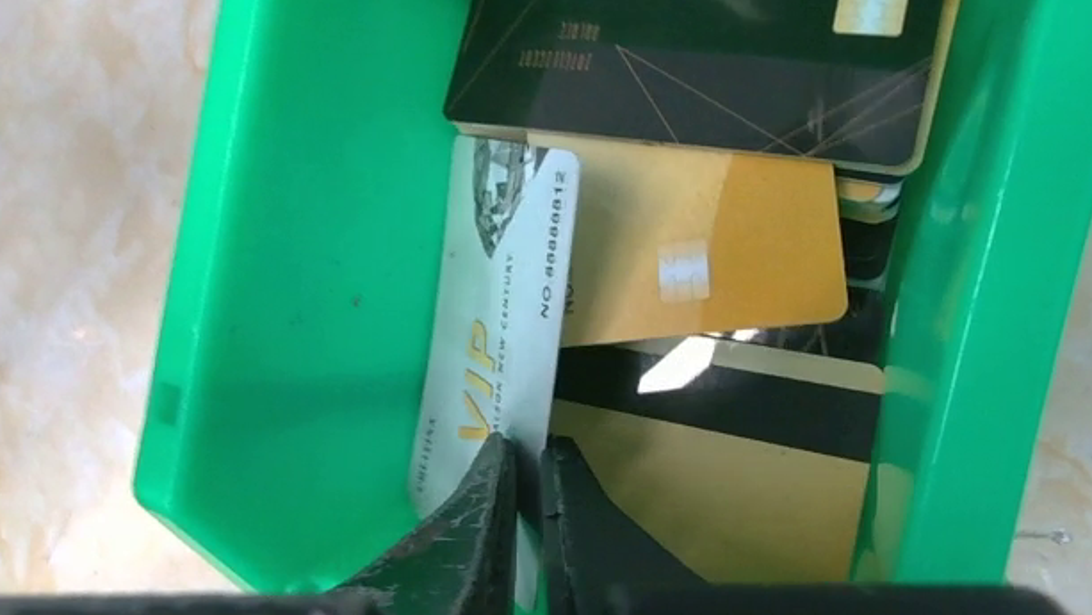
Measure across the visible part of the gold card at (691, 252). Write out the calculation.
True size ≈ 3.2 cm
Edges: (681, 148), (699, 330)
Size in the image = √((699 − 681)² + (330 − 148)²) = 183 px
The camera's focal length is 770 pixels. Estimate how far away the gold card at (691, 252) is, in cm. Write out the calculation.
Depth = focal length × true size ÷ size in the image = 770 × 3.2 ÷ 183 = 13.5 cm
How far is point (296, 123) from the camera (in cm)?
12.2
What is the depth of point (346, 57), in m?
0.13
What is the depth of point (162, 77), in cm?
22.6
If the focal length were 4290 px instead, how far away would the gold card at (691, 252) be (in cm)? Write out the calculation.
Depth = focal length × true size ÷ size in the image = 4290 × 3.2 ÷ 183 = 75.0 cm
